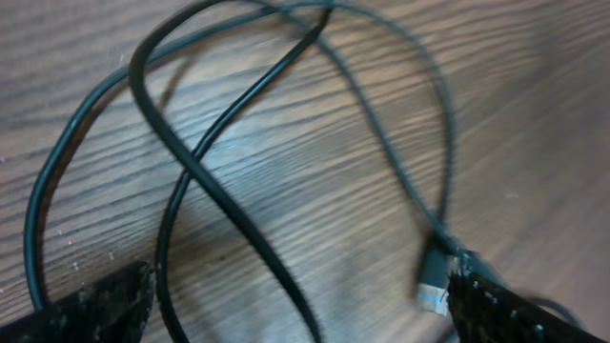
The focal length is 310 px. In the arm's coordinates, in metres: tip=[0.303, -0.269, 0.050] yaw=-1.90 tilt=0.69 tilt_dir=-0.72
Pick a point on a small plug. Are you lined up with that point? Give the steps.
Small plug: pixel (434, 285)
Spot straight below the gripper: (267, 261)
Offset right in the image ≈ 0.091 m
Offset up in the image ≈ -0.015 m
Image right, in the arm's axes = (cos(yaw), sin(yaw)) = (cos(-1.90), sin(-1.90)) = (-0.323, -0.946)
Image up, in the arm's axes = (-sin(yaw), cos(yaw)) = (0.946, -0.323)
Move = offset right · image right + offset up · image up = 0.091 · (-0.323, -0.946) + (-0.015) · (0.946, -0.323) = (-0.044, -0.081) m
Goal = tip + move = (0.303, -0.269) + (-0.044, -0.081) = (0.259, -0.350) m
Distance to move = √((-0.044)² + (-0.081)²) = 0.092 m
Lined up (within 0.02 m)? 0.092 ≥ 0.02, so no
